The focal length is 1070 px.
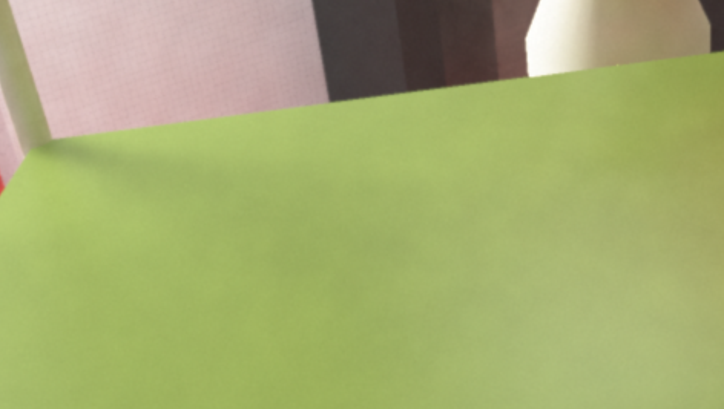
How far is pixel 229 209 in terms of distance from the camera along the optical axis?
32.7cm

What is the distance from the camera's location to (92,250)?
0.32m

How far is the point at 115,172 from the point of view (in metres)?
0.36

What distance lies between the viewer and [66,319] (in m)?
0.28
